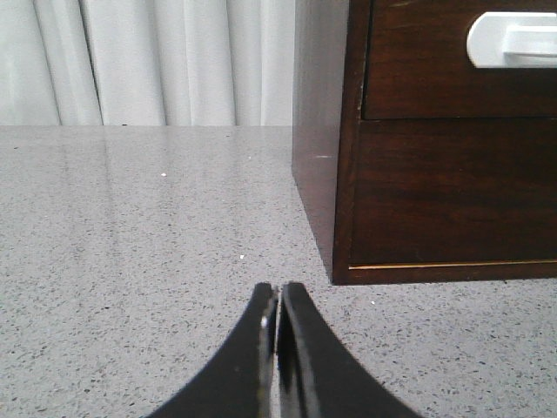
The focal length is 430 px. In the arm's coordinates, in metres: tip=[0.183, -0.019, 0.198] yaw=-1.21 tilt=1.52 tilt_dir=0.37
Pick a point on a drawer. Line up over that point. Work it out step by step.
Drawer: pixel (420, 73)
Spot straight below the gripper: below the image
Error right in the image ≈ 0.084 m
Error up in the image ≈ 0.164 m
Image right, in the arm's axes = (cos(yaw), sin(yaw)) = (cos(-1.21), sin(-1.21)) = (0.353, -0.936)
Image up, in the arm's axes = (-sin(yaw), cos(yaw)) = (0.936, 0.353)
Move = error right · image right + error up · image up = 0.084 · (0.353, -0.936) + 0.164 · (0.936, 0.353) = (0.183, -0.021) m
Goal = tip + move = (0.183, -0.019) + (0.183, -0.021) = (0.366, -0.040) m
Distance to move = √(0.183² + (-0.021)²) = 0.184 m
Lined up to begin with (within 0.02 m)? 0.184 ≥ 0.02, so no
